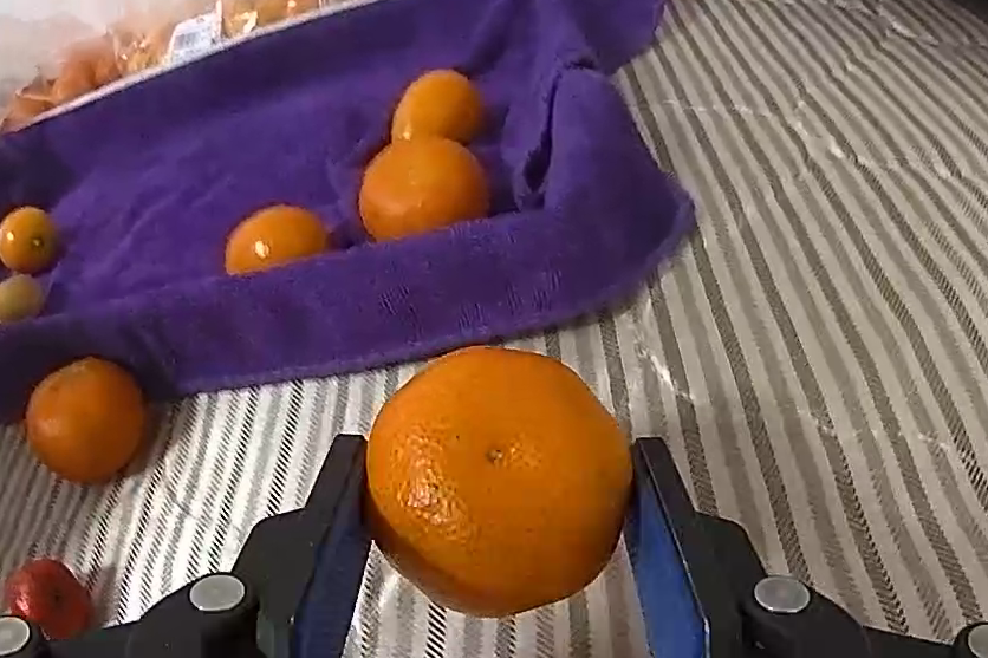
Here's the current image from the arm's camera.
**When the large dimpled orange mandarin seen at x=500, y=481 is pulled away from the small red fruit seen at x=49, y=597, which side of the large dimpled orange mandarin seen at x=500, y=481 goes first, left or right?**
right

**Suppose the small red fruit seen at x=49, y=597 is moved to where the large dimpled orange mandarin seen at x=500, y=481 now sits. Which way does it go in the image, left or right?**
right

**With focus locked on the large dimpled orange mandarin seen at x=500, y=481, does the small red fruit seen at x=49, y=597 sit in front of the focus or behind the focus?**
behind the focus

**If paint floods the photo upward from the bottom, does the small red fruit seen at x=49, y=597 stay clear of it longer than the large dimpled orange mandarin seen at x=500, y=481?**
no

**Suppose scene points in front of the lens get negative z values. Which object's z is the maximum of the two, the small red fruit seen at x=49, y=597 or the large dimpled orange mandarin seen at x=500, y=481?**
the large dimpled orange mandarin

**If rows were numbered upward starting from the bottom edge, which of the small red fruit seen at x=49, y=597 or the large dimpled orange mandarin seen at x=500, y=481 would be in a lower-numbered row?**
the small red fruit

